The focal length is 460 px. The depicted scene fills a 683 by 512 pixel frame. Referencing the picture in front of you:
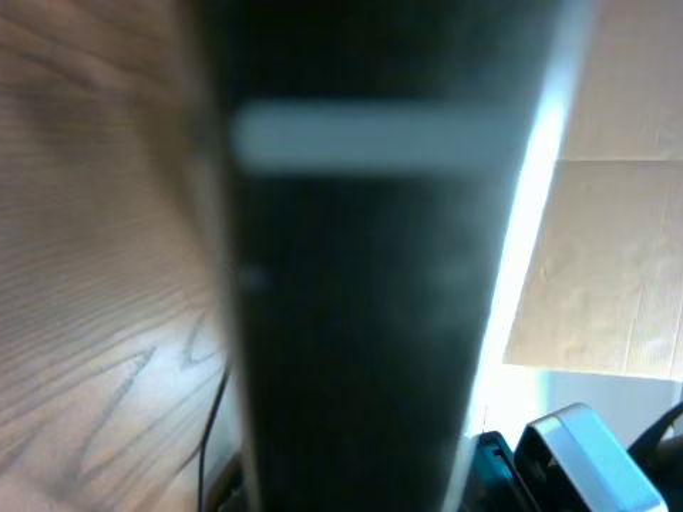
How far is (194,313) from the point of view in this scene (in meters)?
0.42

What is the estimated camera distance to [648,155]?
0.79 m

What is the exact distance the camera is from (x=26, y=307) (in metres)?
0.24

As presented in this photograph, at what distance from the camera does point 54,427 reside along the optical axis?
0.27m

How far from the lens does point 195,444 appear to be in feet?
1.41

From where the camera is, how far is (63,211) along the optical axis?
0.27 m

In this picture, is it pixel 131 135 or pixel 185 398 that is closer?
pixel 131 135

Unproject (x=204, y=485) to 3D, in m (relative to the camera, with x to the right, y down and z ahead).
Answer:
(-0.135, 0.226, 0.453)

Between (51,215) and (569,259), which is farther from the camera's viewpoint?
(569,259)

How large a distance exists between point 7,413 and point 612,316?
3.046ft

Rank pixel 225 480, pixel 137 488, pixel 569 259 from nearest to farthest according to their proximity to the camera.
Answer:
pixel 137 488 < pixel 225 480 < pixel 569 259

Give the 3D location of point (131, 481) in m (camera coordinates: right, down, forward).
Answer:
(-0.030, 0.032, 0.066)

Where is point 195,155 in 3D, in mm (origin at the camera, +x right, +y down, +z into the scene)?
(-129, -89, 410)

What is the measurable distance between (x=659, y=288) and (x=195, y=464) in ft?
2.73

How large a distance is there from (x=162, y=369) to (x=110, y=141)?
0.18 m

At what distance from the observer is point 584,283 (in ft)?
2.83

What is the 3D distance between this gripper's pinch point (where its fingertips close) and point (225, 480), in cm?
47.5

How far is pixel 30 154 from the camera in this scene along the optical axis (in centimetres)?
24.2

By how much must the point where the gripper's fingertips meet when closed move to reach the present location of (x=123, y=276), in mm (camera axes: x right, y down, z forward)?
(-151, -20, 226)

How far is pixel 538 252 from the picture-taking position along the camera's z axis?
0.87 m

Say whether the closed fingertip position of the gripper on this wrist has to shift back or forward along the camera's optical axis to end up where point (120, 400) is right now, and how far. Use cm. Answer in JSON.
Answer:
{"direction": "forward", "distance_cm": 22.9}

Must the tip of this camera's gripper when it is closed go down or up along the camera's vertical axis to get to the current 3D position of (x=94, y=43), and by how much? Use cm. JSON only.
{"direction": "up", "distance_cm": 16.4}

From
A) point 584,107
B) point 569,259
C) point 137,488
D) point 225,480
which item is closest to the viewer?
point 137,488

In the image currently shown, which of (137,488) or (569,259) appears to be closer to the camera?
(137,488)

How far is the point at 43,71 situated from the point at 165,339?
0.695 ft

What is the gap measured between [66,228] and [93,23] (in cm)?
12.7

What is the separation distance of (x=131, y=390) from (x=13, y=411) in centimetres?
9.9
